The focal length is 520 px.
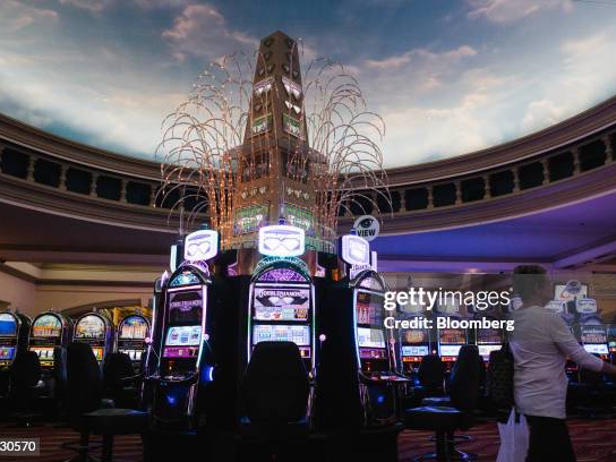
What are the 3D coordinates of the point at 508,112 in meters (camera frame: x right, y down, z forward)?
(3.89, -2.29, 9.99)

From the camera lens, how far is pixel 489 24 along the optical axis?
27.9ft

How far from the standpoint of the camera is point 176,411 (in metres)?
3.84

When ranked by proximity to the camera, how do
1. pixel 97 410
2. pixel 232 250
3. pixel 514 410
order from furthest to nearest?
pixel 232 250 > pixel 97 410 > pixel 514 410

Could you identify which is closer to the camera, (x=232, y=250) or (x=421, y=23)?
(x=232, y=250)

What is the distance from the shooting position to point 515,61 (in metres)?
9.04

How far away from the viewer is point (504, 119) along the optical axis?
33.4 ft

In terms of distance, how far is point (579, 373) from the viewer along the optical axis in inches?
300

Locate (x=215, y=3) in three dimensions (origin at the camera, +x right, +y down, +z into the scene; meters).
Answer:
(-1.47, -3.63, 8.26)

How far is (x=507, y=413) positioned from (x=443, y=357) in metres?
6.17

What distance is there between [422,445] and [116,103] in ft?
27.3

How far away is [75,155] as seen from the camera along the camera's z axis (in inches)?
363

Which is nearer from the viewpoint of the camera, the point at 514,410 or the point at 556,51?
the point at 514,410

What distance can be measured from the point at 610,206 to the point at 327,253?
231 inches

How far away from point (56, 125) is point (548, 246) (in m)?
10.2

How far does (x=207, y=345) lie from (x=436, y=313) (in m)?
5.15

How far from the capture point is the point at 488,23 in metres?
8.48

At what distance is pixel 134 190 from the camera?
10.1 metres

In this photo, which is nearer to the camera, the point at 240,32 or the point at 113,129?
the point at 240,32

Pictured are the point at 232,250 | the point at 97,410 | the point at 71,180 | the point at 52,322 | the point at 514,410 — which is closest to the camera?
the point at 514,410

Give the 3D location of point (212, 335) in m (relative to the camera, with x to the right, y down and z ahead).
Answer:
(-0.74, 0.82, 4.02)

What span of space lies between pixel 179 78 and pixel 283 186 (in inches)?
207

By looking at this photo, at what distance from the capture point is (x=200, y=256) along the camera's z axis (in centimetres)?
449
